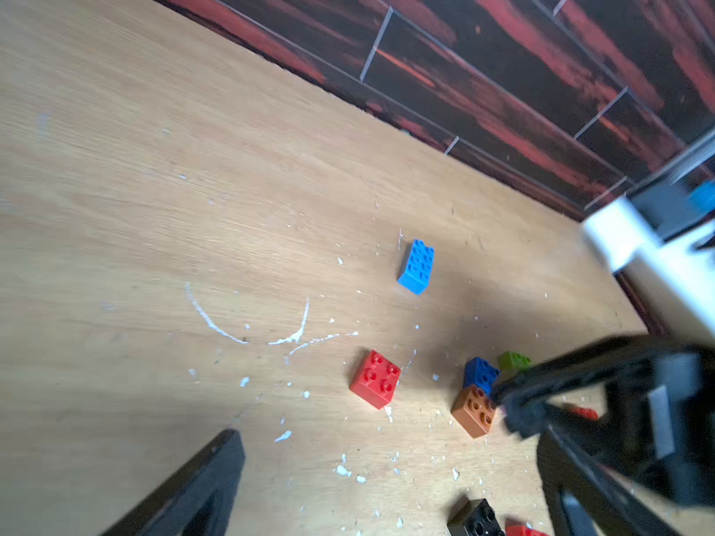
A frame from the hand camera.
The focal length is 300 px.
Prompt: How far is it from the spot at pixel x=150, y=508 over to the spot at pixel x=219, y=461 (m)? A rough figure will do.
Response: 0.02 m.

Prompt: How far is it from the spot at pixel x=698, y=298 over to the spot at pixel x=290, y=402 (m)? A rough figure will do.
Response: 0.24 m.

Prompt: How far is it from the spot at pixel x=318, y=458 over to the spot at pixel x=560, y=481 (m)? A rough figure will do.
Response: 0.18 m.

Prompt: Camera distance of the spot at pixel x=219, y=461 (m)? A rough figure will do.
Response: 0.09 m.

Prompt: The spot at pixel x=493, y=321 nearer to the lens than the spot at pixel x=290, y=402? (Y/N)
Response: N.

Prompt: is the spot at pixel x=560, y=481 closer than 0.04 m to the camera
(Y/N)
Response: N.

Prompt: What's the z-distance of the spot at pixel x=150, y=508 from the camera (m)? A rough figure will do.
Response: 0.07 m.

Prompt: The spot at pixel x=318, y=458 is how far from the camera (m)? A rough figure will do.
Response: 0.22 m.

